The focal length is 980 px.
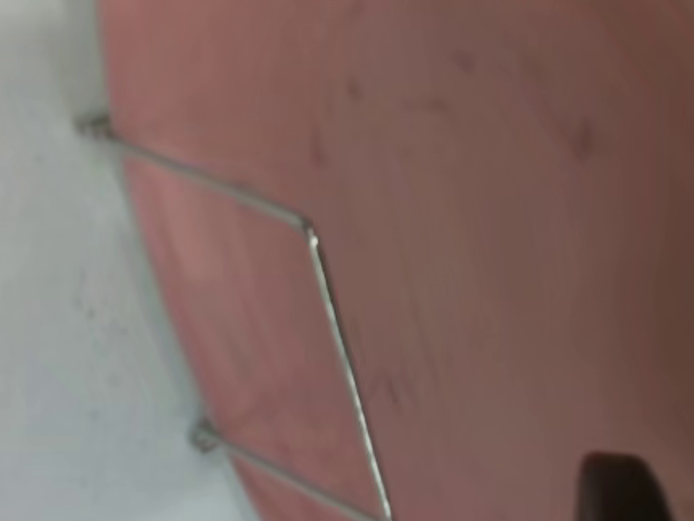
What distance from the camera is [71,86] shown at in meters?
0.243

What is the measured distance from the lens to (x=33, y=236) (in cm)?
24.3

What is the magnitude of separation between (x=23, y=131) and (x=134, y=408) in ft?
0.250

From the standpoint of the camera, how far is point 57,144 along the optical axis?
0.798 ft

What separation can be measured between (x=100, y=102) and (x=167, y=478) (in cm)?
10.1

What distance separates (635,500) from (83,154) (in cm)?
17.7

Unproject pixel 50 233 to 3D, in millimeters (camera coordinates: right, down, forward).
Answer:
(-72, -7, 245)

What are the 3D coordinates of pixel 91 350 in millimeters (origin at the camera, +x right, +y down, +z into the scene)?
(-65, 23, 253)

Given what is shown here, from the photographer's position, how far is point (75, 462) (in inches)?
10.04

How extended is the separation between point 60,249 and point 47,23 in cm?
5.4

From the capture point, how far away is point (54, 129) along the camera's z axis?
0.242 m

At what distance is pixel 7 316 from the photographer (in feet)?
0.796

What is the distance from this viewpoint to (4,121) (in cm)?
23.7

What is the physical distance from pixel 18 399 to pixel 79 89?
7.8 cm

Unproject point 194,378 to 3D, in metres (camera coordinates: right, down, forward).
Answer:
(-0.041, 0.032, 0.267)

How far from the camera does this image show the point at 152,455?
0.869 ft

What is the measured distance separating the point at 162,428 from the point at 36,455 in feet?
0.106

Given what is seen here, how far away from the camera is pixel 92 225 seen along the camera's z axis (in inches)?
9.83
